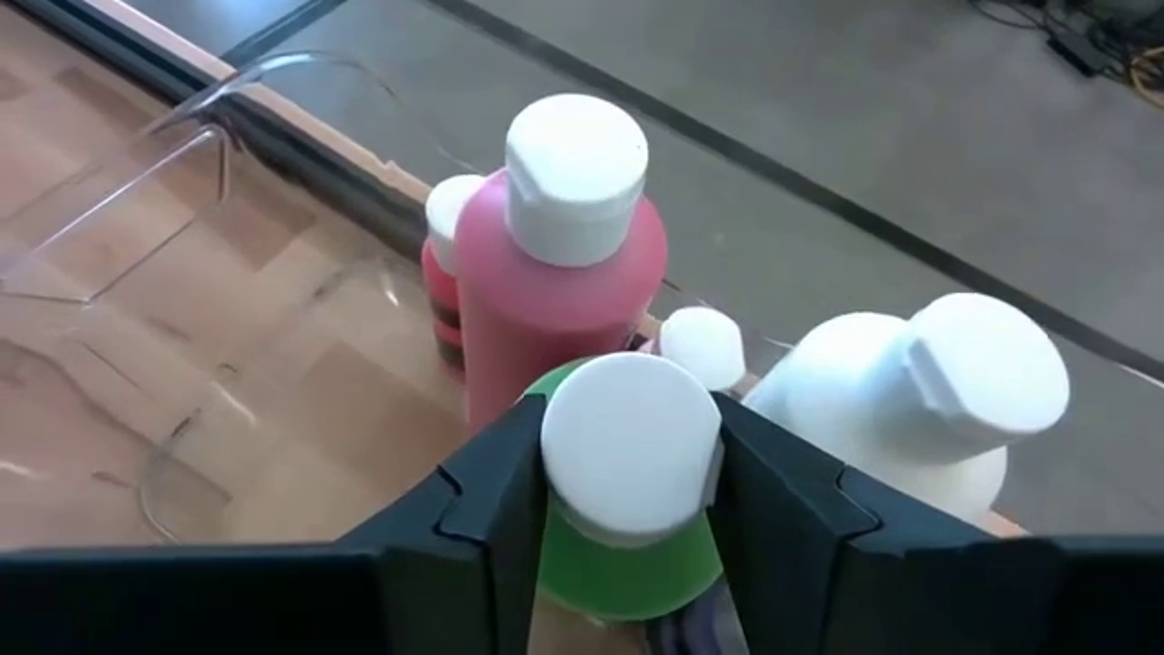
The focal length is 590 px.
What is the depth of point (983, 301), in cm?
10.5
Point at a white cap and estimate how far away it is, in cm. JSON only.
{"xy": [575, 139], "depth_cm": 11.0}
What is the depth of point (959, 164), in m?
1.64
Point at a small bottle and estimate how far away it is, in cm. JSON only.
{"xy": [912, 393], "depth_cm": 10.4}
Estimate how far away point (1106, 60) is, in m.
1.94
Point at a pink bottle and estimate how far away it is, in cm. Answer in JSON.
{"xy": [559, 228], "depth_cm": 11.3}
